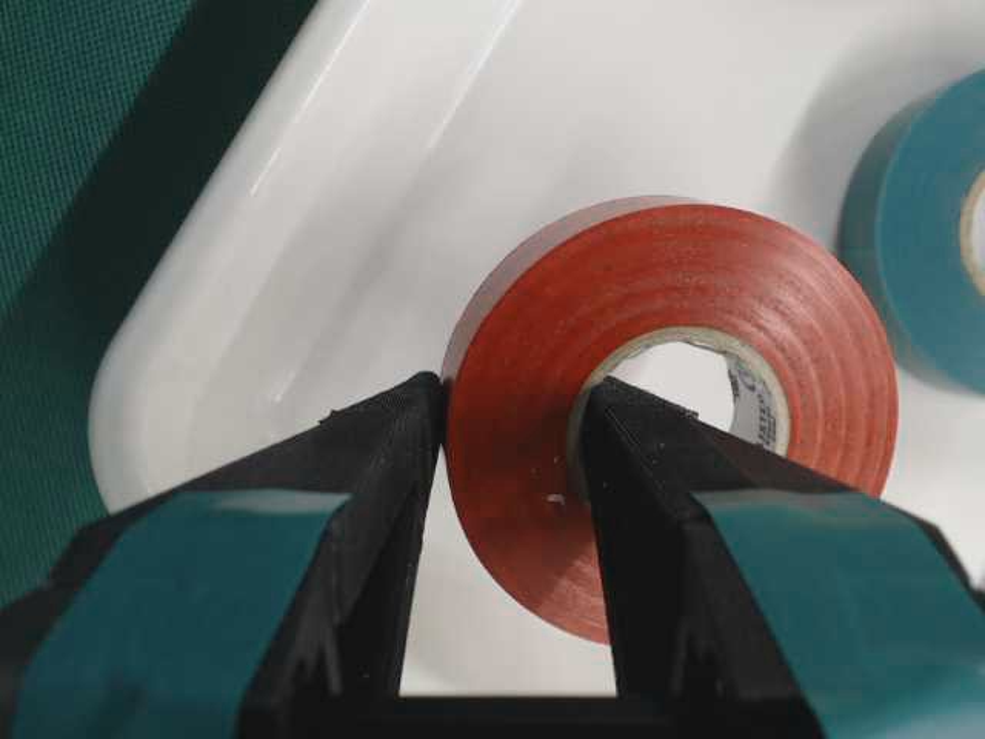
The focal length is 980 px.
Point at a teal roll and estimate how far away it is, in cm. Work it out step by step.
Position in the image: (904, 237)
Edge pixels: (911, 105), (911, 370)
Size in pixels = 370 - 105 = 265 px
True size ≈ 5.6 cm
Depth = focal length · true size / size in pixels = 980 · 5.6 / 265 = 20.7 cm
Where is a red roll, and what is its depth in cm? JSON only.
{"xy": [624, 270], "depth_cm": 13.6}
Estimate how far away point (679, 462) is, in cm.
10.3
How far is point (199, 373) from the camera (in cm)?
18.6
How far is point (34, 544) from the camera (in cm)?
22.1
